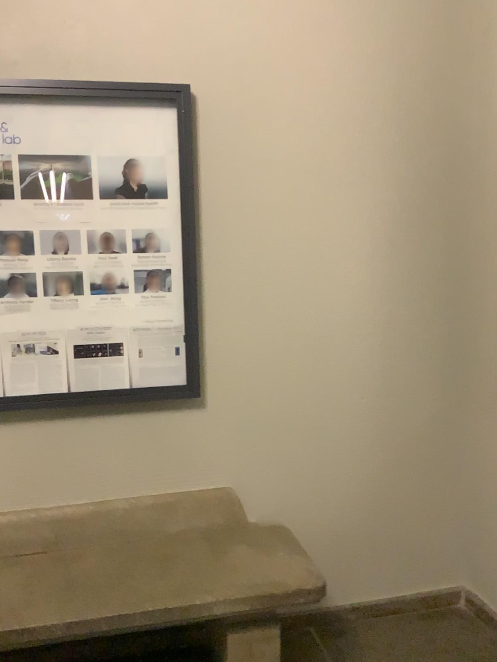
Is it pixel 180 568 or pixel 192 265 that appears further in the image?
pixel 192 265

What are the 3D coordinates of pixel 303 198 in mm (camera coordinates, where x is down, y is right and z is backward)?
(-506, 209, -2480)

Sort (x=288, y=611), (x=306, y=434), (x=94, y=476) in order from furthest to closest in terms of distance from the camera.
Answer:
1. (x=306, y=434)
2. (x=94, y=476)
3. (x=288, y=611)

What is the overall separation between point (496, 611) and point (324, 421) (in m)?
1.00

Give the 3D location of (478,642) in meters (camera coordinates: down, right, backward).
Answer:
(1.18, 0.87, -2.48)

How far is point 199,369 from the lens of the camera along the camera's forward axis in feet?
8.06

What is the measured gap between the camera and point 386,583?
107 inches

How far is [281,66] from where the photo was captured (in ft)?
7.92

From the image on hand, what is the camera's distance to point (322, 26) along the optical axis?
2.43m

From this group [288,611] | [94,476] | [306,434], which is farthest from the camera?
[306,434]

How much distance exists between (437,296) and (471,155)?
1.84ft

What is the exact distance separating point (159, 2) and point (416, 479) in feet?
6.85

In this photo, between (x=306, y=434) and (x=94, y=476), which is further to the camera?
(x=306, y=434)

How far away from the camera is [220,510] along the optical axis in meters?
2.47

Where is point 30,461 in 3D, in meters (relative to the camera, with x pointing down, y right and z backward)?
(0.48, -0.79, -2.34)

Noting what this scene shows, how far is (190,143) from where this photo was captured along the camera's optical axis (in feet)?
7.77

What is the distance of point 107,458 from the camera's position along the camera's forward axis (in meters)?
2.41

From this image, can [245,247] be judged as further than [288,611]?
Yes

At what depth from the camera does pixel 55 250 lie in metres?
2.29

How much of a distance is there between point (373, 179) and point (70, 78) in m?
1.18

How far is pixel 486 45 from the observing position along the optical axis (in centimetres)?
246

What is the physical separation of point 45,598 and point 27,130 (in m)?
1.55

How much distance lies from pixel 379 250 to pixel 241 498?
1.11 meters
